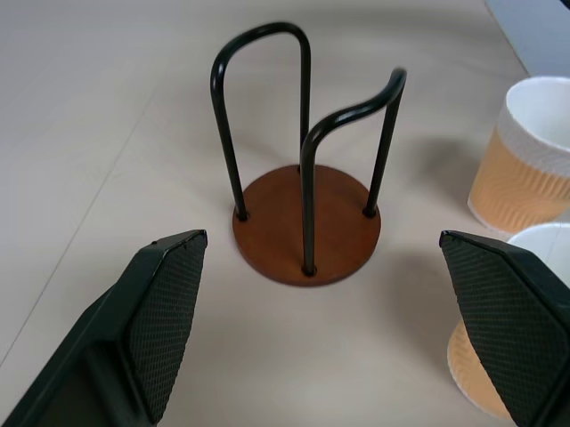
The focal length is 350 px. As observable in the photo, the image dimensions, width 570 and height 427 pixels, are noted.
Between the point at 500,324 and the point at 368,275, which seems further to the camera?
the point at 368,275

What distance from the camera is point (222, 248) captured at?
0.24 m

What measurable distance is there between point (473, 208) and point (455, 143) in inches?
2.83

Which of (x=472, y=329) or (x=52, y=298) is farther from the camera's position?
(x=52, y=298)

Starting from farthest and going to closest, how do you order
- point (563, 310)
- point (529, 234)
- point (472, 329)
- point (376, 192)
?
point (376, 192), point (529, 234), point (472, 329), point (563, 310)

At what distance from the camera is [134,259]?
0.08 metres

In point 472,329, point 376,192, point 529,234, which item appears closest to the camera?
point 472,329

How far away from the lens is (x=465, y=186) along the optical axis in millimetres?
270

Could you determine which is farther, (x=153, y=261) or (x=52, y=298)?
(x=52, y=298)

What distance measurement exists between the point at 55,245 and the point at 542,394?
0.936 feet

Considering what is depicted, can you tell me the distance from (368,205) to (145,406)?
194mm

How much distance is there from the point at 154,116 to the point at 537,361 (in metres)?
0.34

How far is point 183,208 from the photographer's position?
26.7 centimetres

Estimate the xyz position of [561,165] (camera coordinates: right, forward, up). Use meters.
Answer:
(0.147, 0.184, 0.027)

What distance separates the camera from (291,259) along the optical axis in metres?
0.23

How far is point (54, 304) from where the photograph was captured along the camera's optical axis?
0.23 m

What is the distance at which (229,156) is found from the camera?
0.20 metres

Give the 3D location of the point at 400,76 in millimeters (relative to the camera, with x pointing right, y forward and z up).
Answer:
(49, 148, 59)

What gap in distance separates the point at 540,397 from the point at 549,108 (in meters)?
0.23

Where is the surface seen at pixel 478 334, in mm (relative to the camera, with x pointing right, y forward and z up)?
(47, 85, -29)

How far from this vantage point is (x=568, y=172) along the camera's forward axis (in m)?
0.18

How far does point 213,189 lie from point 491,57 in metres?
0.33

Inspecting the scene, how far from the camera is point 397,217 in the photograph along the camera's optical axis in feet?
0.84
